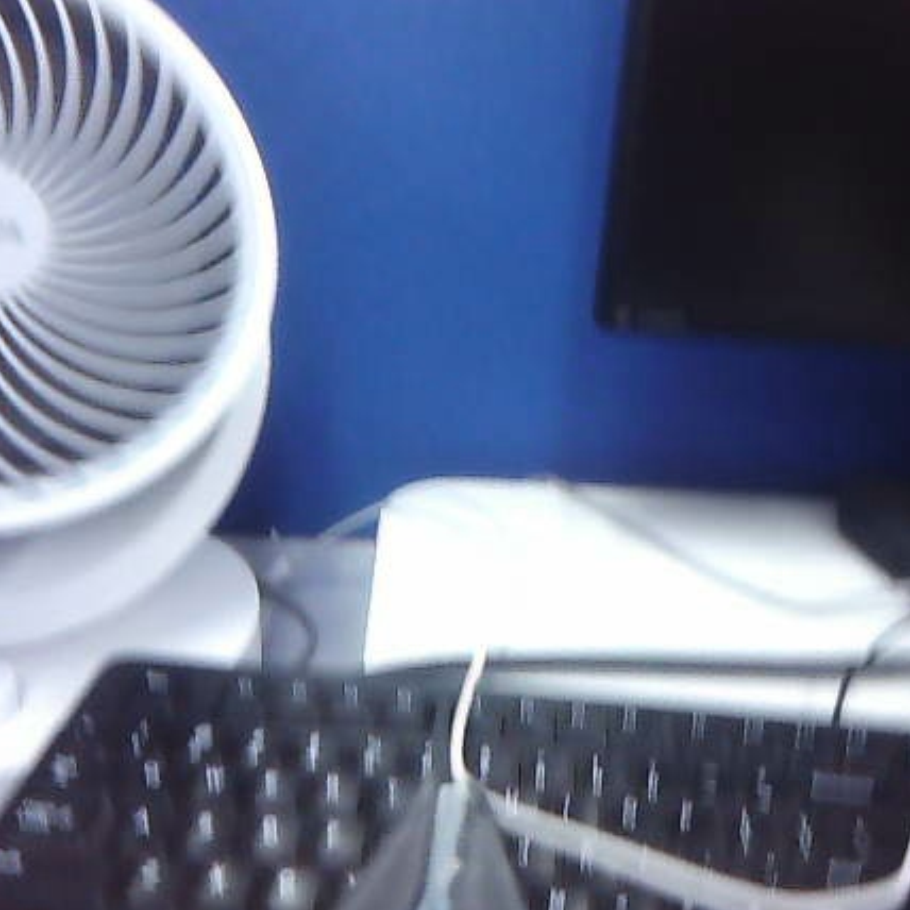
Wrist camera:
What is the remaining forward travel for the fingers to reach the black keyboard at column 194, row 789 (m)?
around 0.145 m
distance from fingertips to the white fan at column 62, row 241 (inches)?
around 11.7 in
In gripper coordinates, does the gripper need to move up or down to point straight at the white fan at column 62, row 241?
down
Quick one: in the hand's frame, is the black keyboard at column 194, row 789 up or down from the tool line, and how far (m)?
0.175 m down
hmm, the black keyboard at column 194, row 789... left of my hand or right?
left
